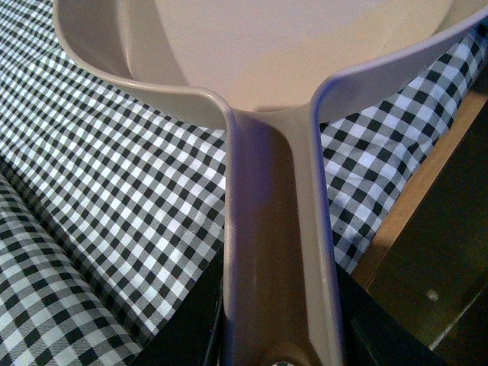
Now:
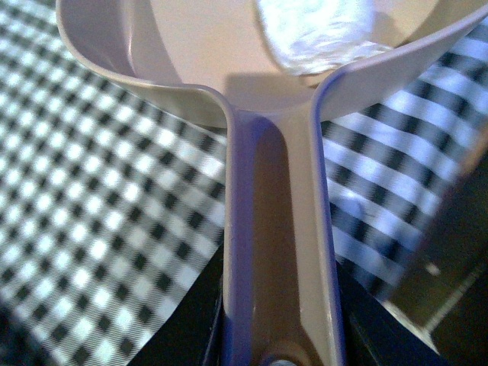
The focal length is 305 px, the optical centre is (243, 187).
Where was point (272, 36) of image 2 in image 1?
hidden
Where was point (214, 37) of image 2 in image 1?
hidden
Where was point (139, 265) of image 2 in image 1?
[189, 257]
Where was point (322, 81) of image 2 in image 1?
moved
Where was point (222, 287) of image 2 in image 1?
on the gripper
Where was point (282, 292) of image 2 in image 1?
moved
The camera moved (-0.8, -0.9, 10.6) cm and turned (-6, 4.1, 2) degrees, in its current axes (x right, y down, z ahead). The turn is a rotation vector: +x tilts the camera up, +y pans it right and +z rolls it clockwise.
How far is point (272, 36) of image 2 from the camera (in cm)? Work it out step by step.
Match in image 1: hidden, so can't triangulate
Depth ≈ 16.8 cm
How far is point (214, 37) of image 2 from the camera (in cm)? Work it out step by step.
Match in image 1: hidden, so can't triangulate
Depth ≈ 18.3 cm
